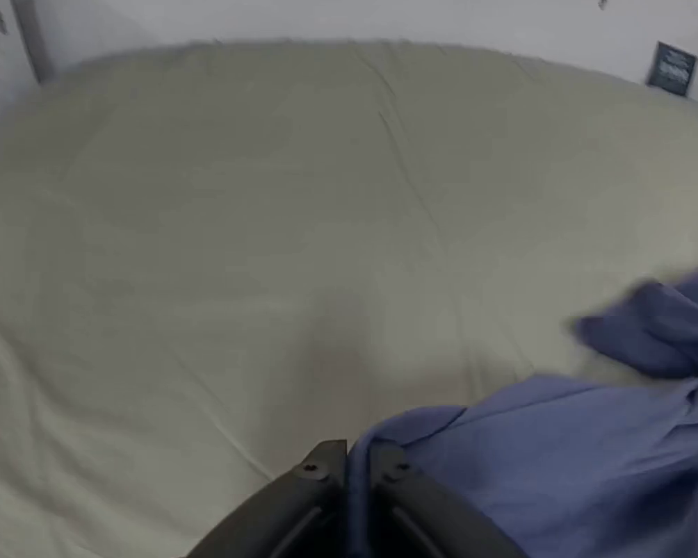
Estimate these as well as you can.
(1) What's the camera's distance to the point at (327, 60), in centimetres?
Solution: around 74.3 centimetres
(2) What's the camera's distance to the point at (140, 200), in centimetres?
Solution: around 41.7 centimetres
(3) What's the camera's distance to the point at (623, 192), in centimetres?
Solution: around 43.3 centimetres
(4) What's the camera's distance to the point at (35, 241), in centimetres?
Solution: around 37.5 centimetres
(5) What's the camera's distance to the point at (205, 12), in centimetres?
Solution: around 85.1 centimetres
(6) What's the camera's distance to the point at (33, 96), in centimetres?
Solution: around 79.4 centimetres
